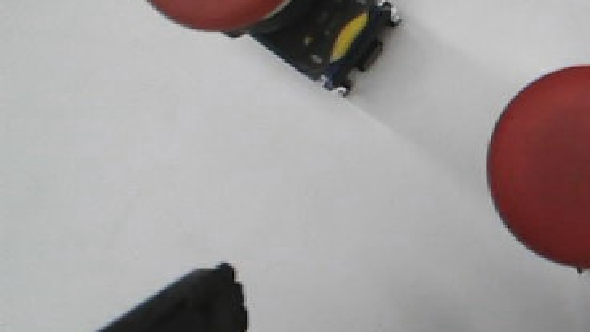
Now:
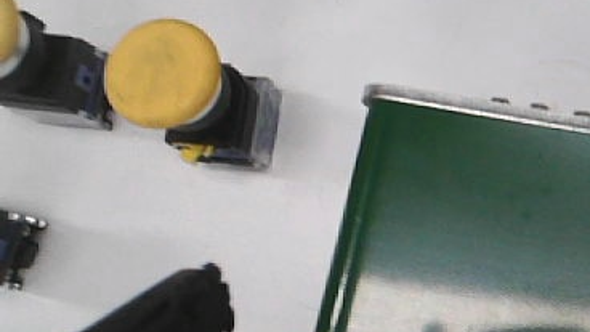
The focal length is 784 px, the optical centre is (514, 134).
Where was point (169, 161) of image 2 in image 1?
out of view
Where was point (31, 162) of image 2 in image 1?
out of view
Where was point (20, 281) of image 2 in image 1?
[347, 85]
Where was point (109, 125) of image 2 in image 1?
out of view
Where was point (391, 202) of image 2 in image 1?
out of view
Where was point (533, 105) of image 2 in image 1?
out of view
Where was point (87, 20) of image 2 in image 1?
out of view
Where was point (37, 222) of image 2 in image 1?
[394, 15]
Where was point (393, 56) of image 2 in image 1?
out of view
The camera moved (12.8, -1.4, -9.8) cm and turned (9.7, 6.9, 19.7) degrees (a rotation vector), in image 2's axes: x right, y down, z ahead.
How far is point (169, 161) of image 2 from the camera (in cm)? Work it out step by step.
Same point in image 1: out of view, so can't triangulate
Depth by eye: about 33.0 cm
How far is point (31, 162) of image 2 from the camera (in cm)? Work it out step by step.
Same point in image 1: out of view, so can't triangulate
Depth by eye: about 33.2 cm
